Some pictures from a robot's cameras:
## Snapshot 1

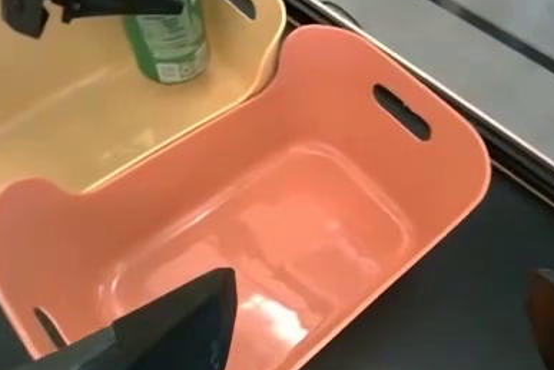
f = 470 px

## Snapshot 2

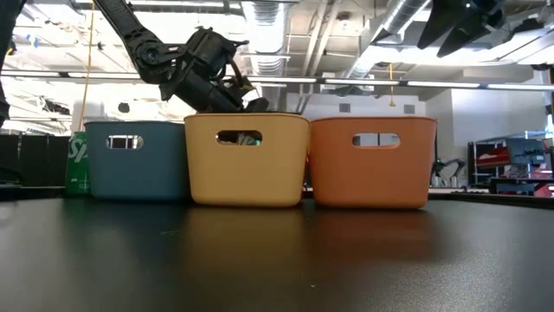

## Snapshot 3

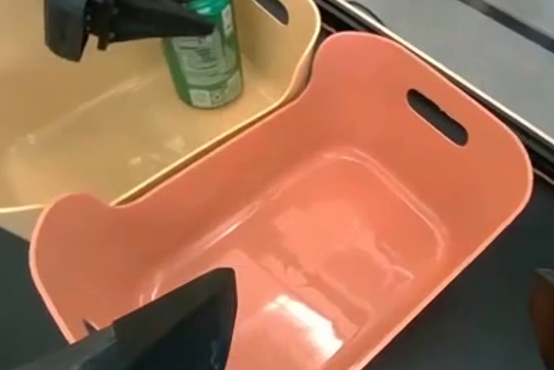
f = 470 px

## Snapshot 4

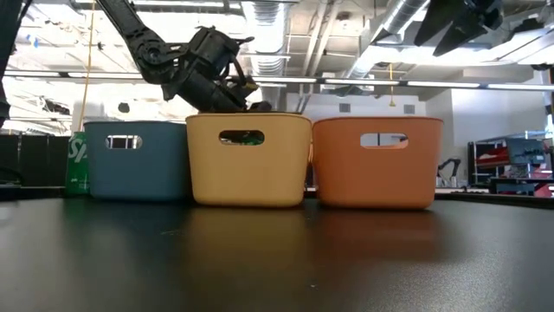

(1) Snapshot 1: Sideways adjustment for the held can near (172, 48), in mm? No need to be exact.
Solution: The arm's lateral step to align the jaws with the held can near (172, 48) is 148 mm to the left.
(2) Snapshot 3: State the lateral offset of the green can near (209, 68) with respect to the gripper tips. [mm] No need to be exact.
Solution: The off-center distance of the green can near (209, 68) from the gripper centerline is 120 mm to the left.
